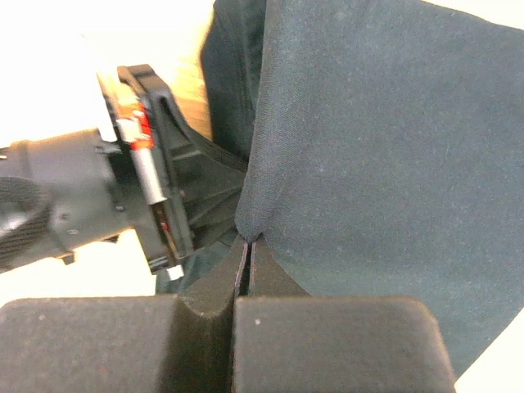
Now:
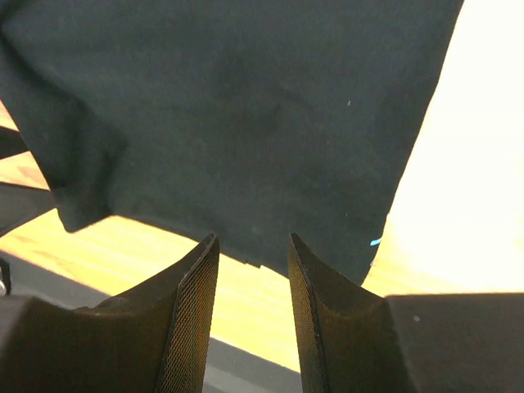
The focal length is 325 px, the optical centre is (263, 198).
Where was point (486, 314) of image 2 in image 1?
on the gripper
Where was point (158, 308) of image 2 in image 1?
on the gripper
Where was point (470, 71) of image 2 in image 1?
out of view
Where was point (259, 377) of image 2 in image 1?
out of view
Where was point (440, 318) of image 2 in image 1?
on the gripper
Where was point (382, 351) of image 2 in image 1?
on the gripper
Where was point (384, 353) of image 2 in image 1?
on the gripper
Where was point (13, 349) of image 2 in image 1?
on the gripper
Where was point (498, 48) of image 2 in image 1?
out of view
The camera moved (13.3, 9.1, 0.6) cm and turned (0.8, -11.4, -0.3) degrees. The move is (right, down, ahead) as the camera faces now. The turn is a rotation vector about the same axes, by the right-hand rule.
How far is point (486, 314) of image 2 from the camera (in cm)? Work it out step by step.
In image 1: it moves with the camera, so can't triangulate
Depth by eye ≈ 3.2 cm
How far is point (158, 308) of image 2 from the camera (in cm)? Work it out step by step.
In image 1: it moves with the camera, so can't triangulate
Depth by eye ≈ 6.9 cm
